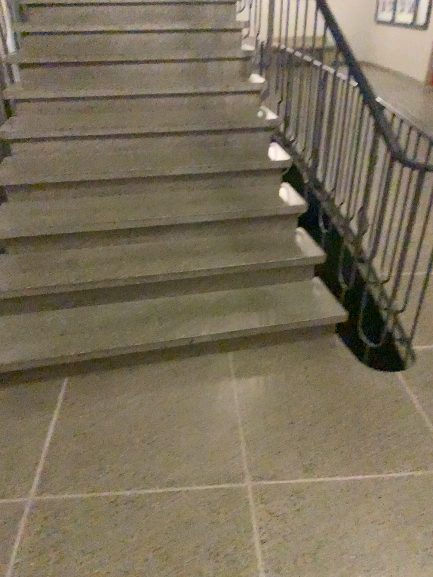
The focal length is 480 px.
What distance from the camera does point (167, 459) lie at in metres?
1.71

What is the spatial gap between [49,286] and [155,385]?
695 mm

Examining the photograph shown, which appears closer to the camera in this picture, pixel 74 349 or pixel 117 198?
pixel 74 349

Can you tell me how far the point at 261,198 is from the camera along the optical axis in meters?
2.63

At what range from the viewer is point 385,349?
7.00 ft

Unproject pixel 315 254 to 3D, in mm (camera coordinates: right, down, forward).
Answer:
(513, -141, 2455)

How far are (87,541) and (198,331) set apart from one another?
0.94m

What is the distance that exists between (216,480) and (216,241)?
1.22 m

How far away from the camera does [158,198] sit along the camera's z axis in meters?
2.58

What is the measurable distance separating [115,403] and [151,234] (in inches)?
36.9

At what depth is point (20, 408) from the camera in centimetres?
193

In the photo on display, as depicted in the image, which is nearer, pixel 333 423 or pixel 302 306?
pixel 333 423

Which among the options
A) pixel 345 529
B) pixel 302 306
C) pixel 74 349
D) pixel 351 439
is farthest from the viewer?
pixel 302 306

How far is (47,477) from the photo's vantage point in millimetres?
1648

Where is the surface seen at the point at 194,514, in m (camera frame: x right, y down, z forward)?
(-0.07, 0.74, 1.53)

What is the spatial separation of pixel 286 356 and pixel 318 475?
0.65m

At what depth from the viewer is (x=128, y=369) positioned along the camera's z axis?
213 cm

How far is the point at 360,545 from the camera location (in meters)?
1.45

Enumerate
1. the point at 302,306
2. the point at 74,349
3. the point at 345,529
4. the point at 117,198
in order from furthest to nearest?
the point at 117,198 → the point at 302,306 → the point at 74,349 → the point at 345,529

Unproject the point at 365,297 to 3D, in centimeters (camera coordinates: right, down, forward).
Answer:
(68, 7, 217)

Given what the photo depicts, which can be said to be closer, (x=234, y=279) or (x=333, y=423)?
(x=333, y=423)

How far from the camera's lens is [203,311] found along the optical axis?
2277 millimetres

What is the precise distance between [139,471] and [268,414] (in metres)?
0.54
